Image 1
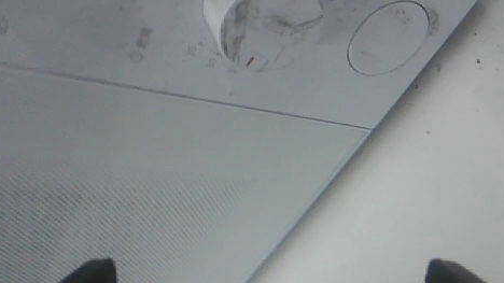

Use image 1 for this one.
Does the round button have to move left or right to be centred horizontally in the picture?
left

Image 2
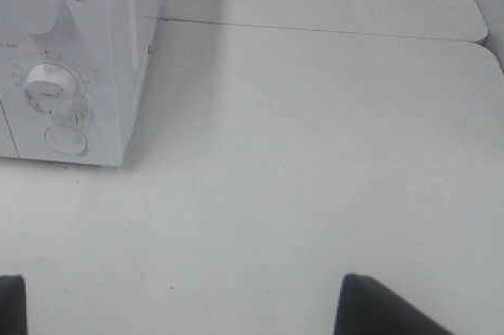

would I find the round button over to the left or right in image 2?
left

